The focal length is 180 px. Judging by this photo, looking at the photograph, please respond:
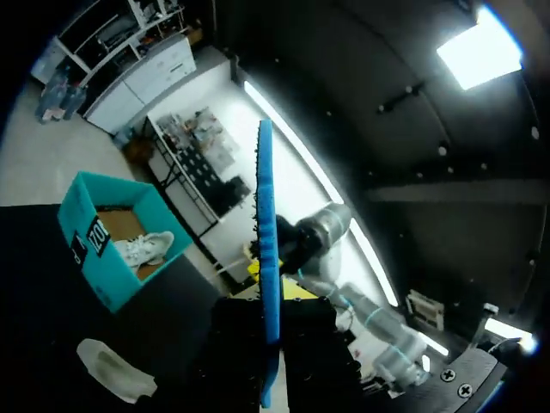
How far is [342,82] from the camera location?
203.3 cm

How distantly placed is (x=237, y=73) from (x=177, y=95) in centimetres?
129.1

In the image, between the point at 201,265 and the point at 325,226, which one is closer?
the point at 325,226

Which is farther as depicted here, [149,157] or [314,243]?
[149,157]

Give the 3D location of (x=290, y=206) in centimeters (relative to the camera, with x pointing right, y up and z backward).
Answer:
(26.2, 10.3, -330.1)

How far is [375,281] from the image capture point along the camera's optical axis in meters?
3.734

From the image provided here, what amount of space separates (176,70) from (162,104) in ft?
2.271

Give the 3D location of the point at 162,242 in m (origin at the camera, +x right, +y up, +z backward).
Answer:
(-0.386, -0.104, -0.526)

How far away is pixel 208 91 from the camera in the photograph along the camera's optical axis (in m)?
2.962

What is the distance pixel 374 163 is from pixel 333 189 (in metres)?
0.876

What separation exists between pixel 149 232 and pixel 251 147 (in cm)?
284.3

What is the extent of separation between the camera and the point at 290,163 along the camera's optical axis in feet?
10.840

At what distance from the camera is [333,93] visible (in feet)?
7.736

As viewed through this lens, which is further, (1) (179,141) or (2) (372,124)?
(1) (179,141)

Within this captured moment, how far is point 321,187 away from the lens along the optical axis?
343.7cm

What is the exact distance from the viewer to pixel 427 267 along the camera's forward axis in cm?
268.2

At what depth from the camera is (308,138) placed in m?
2.994
